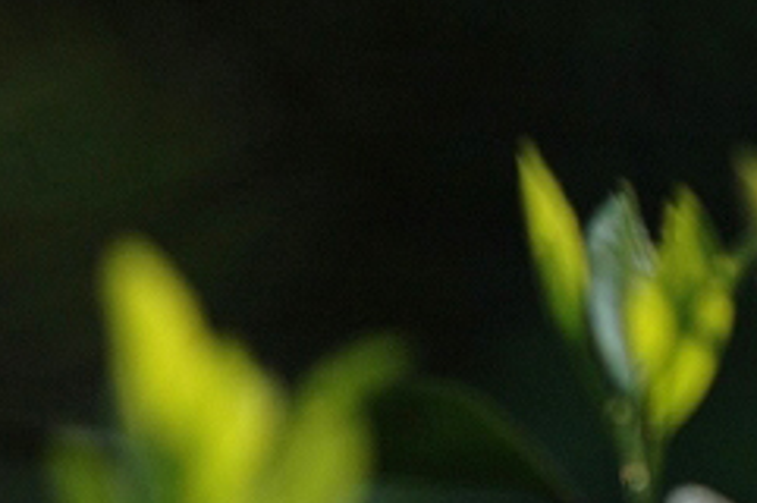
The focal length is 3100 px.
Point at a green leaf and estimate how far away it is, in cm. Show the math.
Pixel: (680, 315)
Edges: (664, 435), (692, 193)
Size in the image = √((692 - 664)² + (435 - 193)²) = 244 px
True size ≈ 4.3 cm
Distance from the camera = focal length × true size / size in the image = 3100 × 4.3 / 244 = 54.6 cm
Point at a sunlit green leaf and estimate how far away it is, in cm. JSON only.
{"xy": [193, 479], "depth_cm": 50.2}
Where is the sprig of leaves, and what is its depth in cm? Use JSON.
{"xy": [632, 312], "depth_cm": 54.6}
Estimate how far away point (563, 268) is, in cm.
54.3
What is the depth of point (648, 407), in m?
0.549
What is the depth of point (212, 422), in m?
0.504
